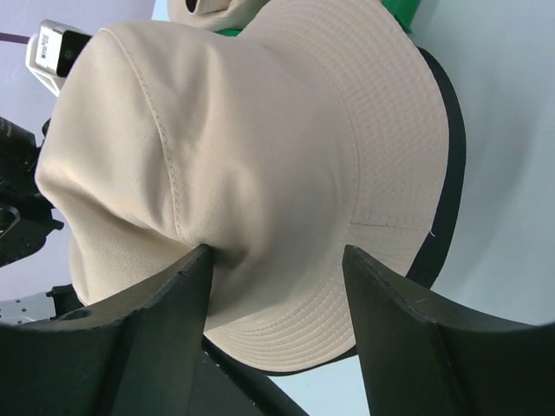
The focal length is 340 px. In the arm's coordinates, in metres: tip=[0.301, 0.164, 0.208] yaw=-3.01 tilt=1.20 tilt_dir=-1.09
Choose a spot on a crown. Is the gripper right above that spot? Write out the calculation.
Crown: pixel (217, 147)
Spot straight below the gripper: (278, 248)
Offset right in the image ≈ -0.003 m
Offset up in the image ≈ 0.039 m
Image right, in the arm's axes = (cos(yaw), sin(yaw)) = (cos(-3.01), sin(-3.01)) = (-0.991, -0.131)
Image up, in the arm's axes = (-sin(yaw), cos(yaw)) = (0.131, -0.991)
Move = offset right · image right + offset up · image up = -0.003 · (-0.991, -0.131) + 0.039 · (0.131, -0.991) = (0.008, -0.038) m
New position = tip + move = (0.301, 0.164) + (0.008, -0.038) = (0.309, 0.126) m
Distance to move = √(0.008² + (-0.038)²) = 0.039 m
Lined up (within 0.02 m)? 0.039 ≥ 0.02, so no
